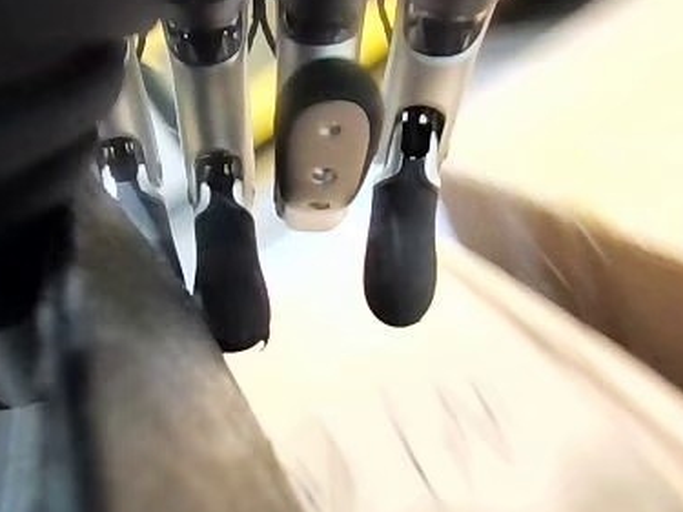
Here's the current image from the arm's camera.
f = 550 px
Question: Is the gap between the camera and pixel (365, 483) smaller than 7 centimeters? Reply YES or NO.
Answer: NO

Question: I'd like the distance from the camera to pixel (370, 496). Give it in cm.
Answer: Its depth is about 16.0 centimeters.

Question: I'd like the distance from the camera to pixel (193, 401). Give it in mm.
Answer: Estimated at 60 millimeters.

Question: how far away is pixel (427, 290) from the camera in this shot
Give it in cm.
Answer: Pixel (427, 290) sits about 12.2 centimeters away.

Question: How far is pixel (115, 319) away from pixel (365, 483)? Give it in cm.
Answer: My estimate is 12.4 centimeters.

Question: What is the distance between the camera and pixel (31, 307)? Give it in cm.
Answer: About 7.2 centimeters.

